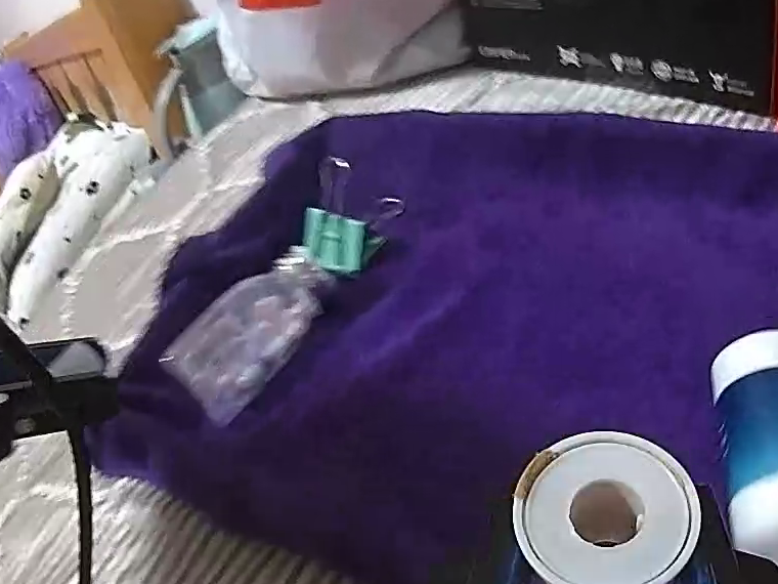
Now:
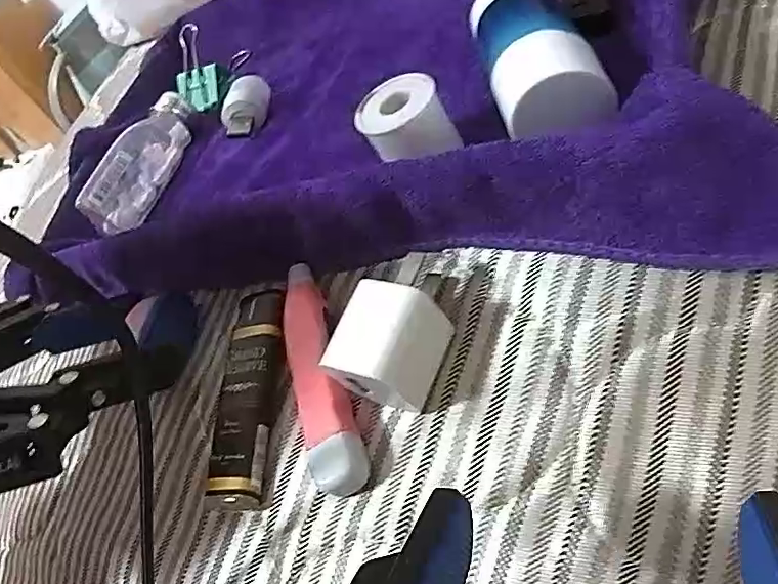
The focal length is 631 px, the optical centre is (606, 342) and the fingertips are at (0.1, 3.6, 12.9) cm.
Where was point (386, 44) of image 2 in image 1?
[584, 283]
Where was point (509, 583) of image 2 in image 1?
out of view
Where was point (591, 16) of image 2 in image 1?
out of view
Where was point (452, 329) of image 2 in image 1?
out of view
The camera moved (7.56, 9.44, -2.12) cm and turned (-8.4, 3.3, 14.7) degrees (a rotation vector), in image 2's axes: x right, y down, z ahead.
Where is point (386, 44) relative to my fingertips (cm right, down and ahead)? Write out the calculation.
In image 1: (584, 283)
Lens distortion: too large to triangulate
Depth ≈ 26.9 cm
Right of the camera ≈ -10.7 cm
Down from the camera ≈ -14.5 cm
From the fingertips = (right, down, depth) - fingertips = (-10.7, -14.5, 26.9) - (0.1, 3.6, 12.9) = (-10.8, -18.1, 14.0) cm
Would closing now pinch that exact spot? no
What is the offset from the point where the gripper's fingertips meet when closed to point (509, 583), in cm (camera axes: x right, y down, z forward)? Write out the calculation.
In image 1: out of view, so can't triangulate
Depth ≈ 14.8 cm
Right of the camera ≈ -2.4 cm
Down from the camera ≈ 6.0 cm
From the fingertips = (right, down, depth) - fingertips = (-2.4, 6.0, 14.8) - (0.1, 3.6, 12.9) = (-2.5, 2.4, 1.9) cm
Would closing now pinch that exact spot? no
